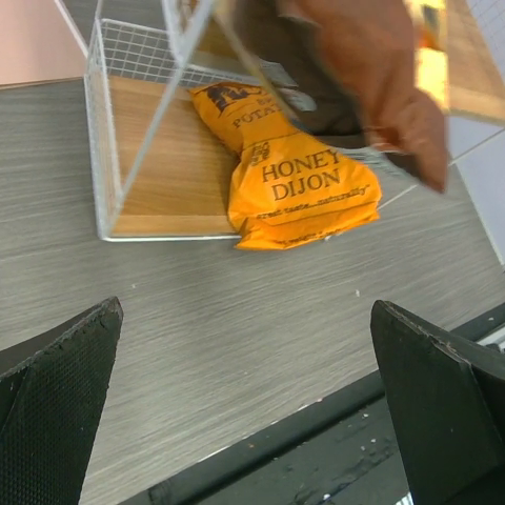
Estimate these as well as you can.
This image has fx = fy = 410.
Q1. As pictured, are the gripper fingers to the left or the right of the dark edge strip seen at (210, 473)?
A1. Right.

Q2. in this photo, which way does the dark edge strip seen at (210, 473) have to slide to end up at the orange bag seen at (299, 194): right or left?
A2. Right.

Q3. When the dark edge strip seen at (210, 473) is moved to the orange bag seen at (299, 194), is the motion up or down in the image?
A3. Up.

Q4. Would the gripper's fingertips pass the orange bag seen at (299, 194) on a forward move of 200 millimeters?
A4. No.

